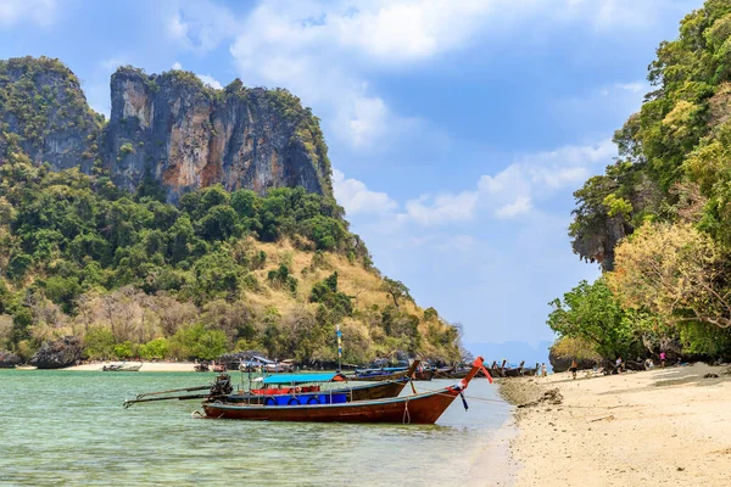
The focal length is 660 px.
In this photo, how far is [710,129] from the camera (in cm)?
3394

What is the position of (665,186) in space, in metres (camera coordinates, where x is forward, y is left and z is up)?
(39.94, -18.10, 3.41)

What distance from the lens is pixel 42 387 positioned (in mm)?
53500

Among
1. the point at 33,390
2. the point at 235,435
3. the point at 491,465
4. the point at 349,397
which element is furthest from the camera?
the point at 33,390

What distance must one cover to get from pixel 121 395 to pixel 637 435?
1557 inches

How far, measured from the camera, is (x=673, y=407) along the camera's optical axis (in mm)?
18891

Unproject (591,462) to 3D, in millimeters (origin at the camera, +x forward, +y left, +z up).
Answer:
(12781, -4359, -4218)

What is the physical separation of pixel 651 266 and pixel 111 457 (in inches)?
824

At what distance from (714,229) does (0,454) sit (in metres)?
23.8

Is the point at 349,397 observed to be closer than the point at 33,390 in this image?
Yes

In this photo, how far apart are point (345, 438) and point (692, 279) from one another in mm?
13894

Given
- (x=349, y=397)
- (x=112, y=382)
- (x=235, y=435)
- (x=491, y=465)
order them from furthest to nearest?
(x=112, y=382) > (x=349, y=397) > (x=235, y=435) > (x=491, y=465)

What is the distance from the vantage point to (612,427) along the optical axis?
1706 centimetres

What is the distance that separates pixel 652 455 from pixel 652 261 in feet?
51.8

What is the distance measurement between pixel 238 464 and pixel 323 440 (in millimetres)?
4930

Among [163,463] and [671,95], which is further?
[671,95]

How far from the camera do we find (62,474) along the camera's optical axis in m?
15.4

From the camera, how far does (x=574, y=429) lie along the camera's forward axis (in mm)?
18203

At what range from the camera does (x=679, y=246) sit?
86.3 feet

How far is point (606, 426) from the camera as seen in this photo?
1744cm

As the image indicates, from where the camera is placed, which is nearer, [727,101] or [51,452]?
[51,452]

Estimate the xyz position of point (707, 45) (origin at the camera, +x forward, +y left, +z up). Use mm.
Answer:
(40312, -20791, 12044)

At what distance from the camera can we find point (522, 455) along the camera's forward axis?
15.3 metres
